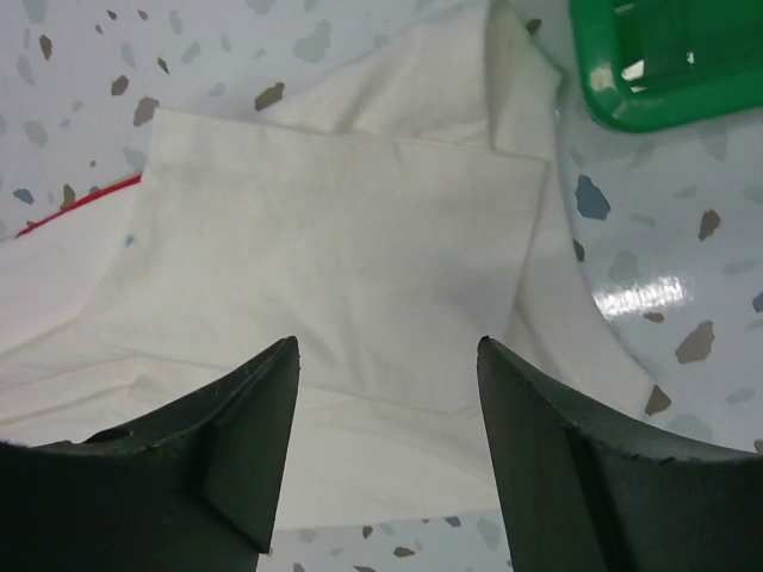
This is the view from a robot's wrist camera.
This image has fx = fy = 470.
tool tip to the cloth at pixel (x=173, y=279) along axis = 10.3 cm
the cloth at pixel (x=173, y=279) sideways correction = left: 12.9 cm
